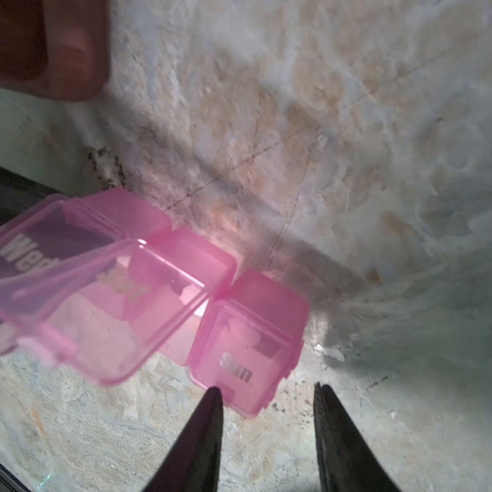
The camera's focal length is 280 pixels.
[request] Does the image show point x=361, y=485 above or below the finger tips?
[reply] Below
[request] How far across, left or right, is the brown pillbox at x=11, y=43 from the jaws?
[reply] Left by 7.9 centimetres
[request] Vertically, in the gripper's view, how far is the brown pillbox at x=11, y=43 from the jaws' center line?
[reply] Up by 10.2 centimetres
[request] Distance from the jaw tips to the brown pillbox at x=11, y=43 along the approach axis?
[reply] 4.0 centimetres
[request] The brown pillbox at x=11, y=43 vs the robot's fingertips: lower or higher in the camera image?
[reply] Higher
